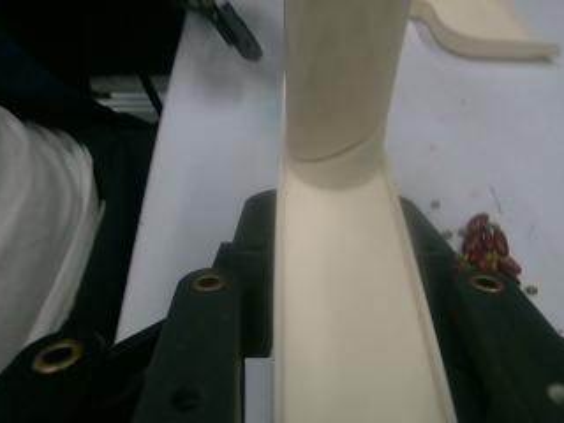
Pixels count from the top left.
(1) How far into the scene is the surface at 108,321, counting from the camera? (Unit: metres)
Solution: 0.226 metres
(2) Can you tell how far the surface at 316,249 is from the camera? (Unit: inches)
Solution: 3.2 inches
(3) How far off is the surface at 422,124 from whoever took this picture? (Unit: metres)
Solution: 0.267 metres
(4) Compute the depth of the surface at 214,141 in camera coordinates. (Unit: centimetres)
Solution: 25.2 centimetres
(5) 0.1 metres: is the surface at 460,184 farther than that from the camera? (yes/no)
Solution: yes
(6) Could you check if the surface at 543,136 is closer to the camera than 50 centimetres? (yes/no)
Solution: yes
